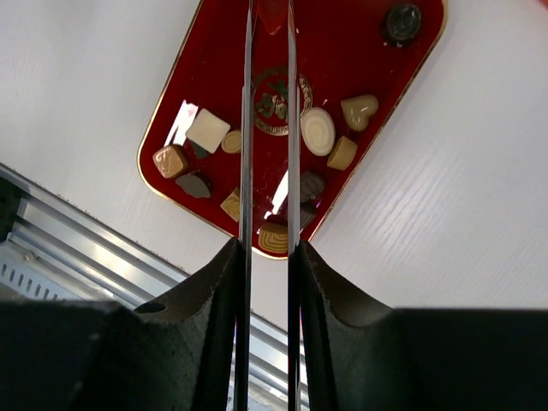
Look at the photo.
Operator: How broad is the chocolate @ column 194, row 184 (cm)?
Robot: Best guess: 2.6 centimetres.
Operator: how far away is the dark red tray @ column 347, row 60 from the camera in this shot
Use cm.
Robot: Somewhere near 26.0 centimetres.
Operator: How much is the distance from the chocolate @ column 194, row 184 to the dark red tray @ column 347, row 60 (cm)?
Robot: Straight line: 16.1 centimetres.
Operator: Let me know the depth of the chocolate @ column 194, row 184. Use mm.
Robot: Roughly 293 millimetres.
